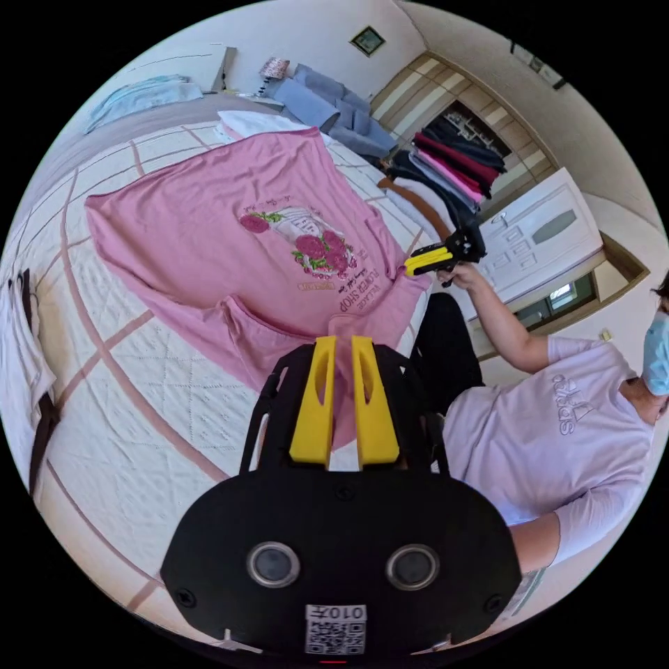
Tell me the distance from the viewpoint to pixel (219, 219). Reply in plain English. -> From the viewpoint of this photo, pixel (219, 219) is 9.0 in away.
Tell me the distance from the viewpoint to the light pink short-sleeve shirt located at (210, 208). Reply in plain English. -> From the viewpoint of this photo, the light pink short-sleeve shirt located at (210, 208) is 8.8 in away.
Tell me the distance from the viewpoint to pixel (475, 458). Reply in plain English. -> From the viewpoint of this photo, pixel (475, 458) is 11.7 in away.
